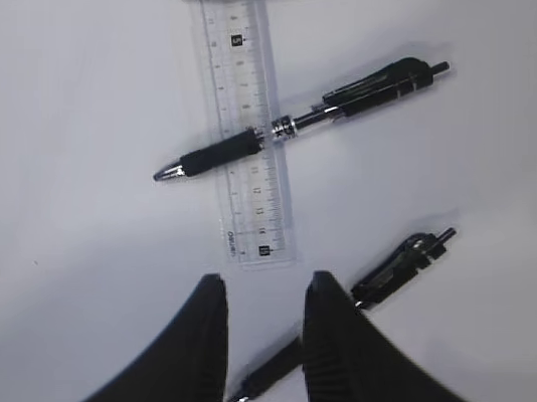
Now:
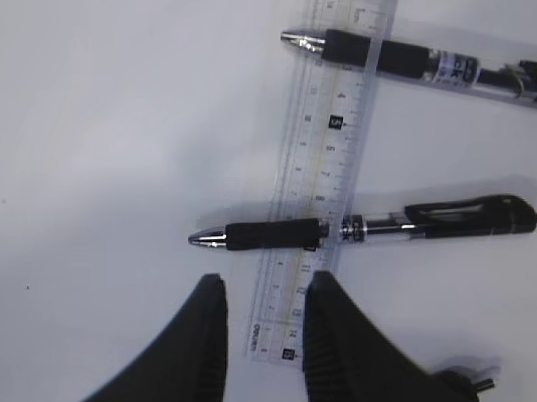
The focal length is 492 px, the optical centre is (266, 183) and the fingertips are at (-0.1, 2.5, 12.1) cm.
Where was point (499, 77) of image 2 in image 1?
out of view
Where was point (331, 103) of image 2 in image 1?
[228, 26]
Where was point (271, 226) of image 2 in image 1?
[216, 147]
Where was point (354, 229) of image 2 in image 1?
[284, 126]
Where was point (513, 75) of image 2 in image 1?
out of view
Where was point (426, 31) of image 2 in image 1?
out of view
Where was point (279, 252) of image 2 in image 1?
[228, 164]
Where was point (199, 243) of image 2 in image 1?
[163, 178]
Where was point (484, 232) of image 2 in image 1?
[392, 97]
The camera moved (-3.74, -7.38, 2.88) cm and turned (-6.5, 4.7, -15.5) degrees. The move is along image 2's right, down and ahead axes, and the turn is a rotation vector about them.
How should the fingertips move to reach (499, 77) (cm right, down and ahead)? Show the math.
Same point in image 1: out of view, so can't triangulate
Estimated depth ≈ 18.4 cm
Right of the camera = (x - centre x) × depth / focal length = (499 - 266) × 18.4 / 492 = 8.7 cm
Down from the camera = (y - centre y) × depth / focal length = (77 - 183) × 18.4 / 492 = -4.0 cm
From the fingertips = (right, down, depth) - fingertips = (8.7, -4.0, 18.4) - (-0.1, 2.5, 12.1) = (8.8, -6.5, 6.3) cm
If I closed now, would that point be between the fingertips? no
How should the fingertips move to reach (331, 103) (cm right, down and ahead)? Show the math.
Same point in image 1: (228, 26)
Lens distortion: small
Without the rotation = (228, 26) rotated by (6.5, -4.7, 15.5) degrees = (238, -49)
Parallax in y = -49 - 103 = -152 px
Pixels from centre = -49 - 183 = -232 px
Depth = (focal length × move down - pixels from centre × move ahead) / parallax = (492 × (-7.38) - (-232) × 2.88) / (-152) = (-3630.96 - (-668.16)) / (-152) = -2962.8 / (-152) = 19.5 cm
Right of the camera = (x - centre x) × depth / focal length = (331 - 266) × 19.5 / 492 = 2.6 cm
Down from the camera = (y - centre y) × depth / focal length = (103 - 183) × 19.5 / 492 = -3.2 cm
From the fingertips = (right, down, depth) - fingertips = (2.6, -3.2, 19.5) - (-0.1, 2.5, 12.1) = (2.7, -5.7, 7.4) cm
If I closed now, would that point be between the fingertips? no
